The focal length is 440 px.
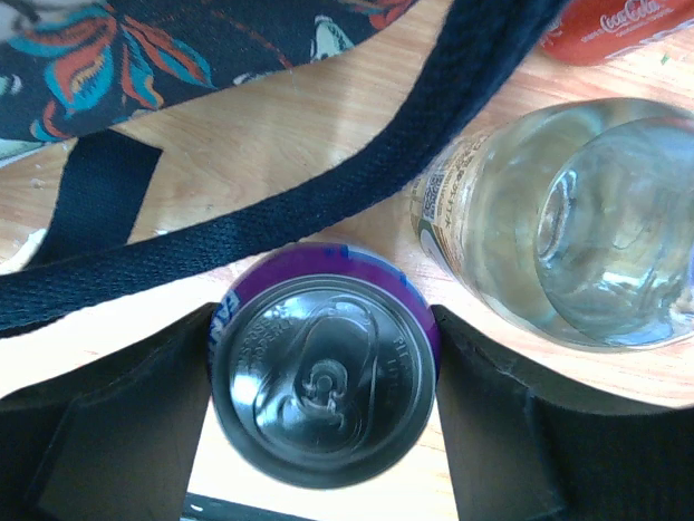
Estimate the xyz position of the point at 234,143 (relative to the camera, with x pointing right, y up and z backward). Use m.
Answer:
(-0.053, 0.055, -0.204)

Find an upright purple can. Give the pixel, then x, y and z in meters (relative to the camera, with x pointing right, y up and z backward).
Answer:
[323, 407], at (-0.006, -0.039, -0.114)

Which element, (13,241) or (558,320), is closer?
(558,320)

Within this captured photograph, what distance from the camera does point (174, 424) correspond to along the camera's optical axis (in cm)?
10.8

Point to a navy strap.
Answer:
(323, 184)

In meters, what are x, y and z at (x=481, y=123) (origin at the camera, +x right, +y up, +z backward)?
(0.064, 0.065, -0.206)

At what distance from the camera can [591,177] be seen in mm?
91

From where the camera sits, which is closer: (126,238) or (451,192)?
(451,192)

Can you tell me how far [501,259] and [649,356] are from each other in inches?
7.26

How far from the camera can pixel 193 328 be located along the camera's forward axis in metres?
0.122

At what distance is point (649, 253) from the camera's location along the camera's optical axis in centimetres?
9.2

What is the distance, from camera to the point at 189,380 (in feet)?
0.389

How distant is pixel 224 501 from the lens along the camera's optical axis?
0.241 m

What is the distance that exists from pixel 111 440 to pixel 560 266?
96 mm

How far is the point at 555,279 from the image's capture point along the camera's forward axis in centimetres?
9.5

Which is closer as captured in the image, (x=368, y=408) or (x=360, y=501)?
(x=368, y=408)

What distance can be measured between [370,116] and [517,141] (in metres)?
0.110

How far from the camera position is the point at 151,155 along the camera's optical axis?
0.665 feet
